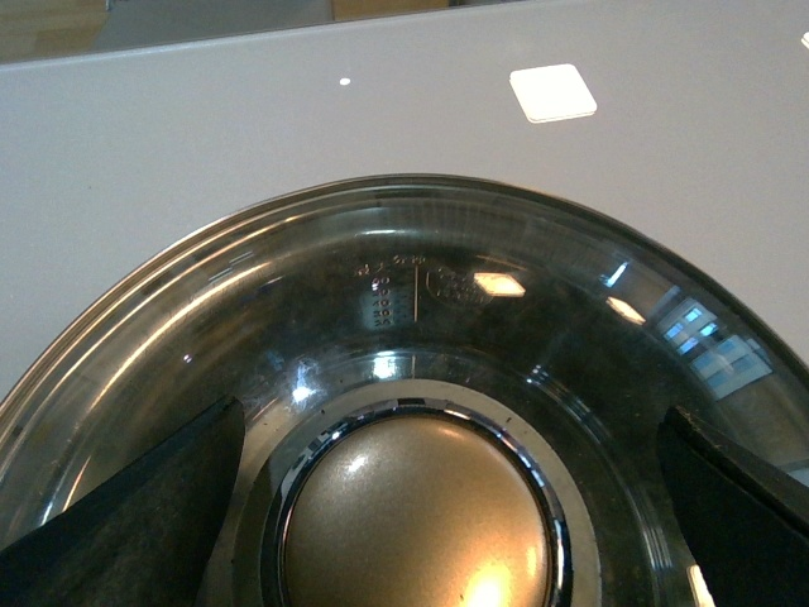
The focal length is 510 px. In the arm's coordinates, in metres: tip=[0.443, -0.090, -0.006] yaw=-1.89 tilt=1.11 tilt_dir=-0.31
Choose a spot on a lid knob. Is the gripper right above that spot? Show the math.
Lid knob: pixel (417, 519)
Spot straight below the gripper: (448, 417)
Gap right in the picture: about -0.006 m
Gap up in the picture: about -0.021 m
Picture right, in the arm's axes = (cos(yaw), sin(yaw)) = (cos(-1.89), sin(-1.89)) = (-0.314, -0.949)
Picture up, in the arm's axes = (-sin(yaw), cos(yaw)) = (0.949, -0.314)
Move = gap right * picture right + gap up * picture up = -0.006 * (-0.314, -0.949) + (-0.021) * (0.949, -0.314) = (-0.018, 0.012) m
Target = tip + move = (0.443, -0.090) + (-0.018, 0.012) = (0.425, -0.078) m
Length of the move = sqrt((-0.018)^2 + 0.012^2) = 0.022 m
Lined up (within 0.02 m)? 0.022 >= 0.02, so no
